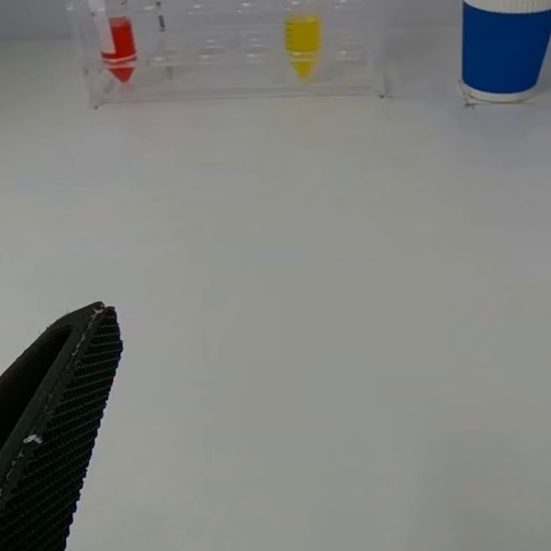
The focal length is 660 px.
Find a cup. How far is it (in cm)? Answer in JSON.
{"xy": [509, 56], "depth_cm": 47.0}
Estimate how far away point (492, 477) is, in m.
0.249
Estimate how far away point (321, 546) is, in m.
0.230
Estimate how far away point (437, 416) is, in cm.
27.3
